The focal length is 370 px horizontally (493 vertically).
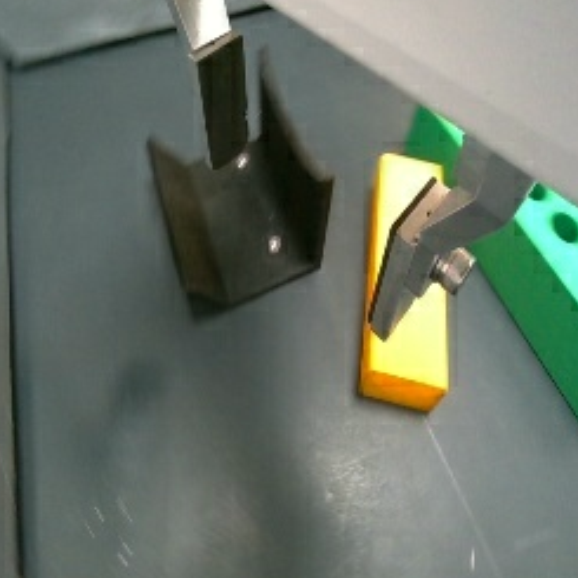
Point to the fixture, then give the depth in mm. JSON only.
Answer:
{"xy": [234, 215], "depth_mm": 307}

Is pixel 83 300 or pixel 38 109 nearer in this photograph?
pixel 83 300

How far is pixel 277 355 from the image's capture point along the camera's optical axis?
0.265 meters

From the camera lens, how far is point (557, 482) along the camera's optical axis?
0.237 metres

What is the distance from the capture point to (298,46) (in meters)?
0.424

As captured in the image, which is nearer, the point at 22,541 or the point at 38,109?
the point at 22,541

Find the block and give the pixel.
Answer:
[414, 310]

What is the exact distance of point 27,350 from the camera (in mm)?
257

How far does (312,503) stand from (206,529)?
2.55 inches

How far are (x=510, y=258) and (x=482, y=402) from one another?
0.280 feet

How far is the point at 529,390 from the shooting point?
26.2 centimetres

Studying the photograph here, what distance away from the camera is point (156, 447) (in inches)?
9.21

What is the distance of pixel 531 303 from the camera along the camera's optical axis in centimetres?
26.9

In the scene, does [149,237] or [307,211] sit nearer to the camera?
[307,211]

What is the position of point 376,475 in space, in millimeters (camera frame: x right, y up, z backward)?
(55, -89, -234)

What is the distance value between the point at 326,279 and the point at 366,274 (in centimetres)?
3.1

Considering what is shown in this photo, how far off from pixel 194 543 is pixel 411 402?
0.151 metres

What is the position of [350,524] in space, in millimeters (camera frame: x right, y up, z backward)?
(37, -107, -221)

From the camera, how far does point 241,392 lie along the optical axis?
252 millimetres
